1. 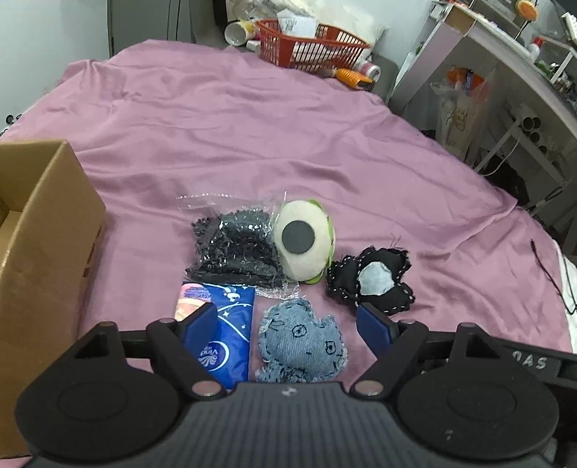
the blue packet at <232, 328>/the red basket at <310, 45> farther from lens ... the red basket
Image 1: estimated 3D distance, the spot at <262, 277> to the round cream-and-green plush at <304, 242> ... 38mm
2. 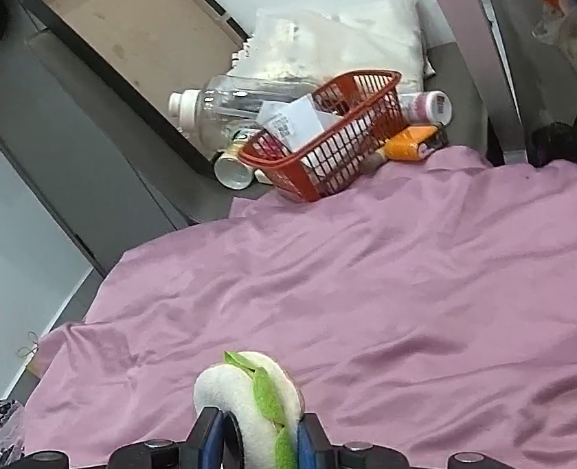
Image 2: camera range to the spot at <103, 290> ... 646mm
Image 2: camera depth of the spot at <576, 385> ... 260mm
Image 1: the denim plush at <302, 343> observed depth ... 162mm
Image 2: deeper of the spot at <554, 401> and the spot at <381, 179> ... the spot at <381, 179>
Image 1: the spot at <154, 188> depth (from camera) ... 225mm
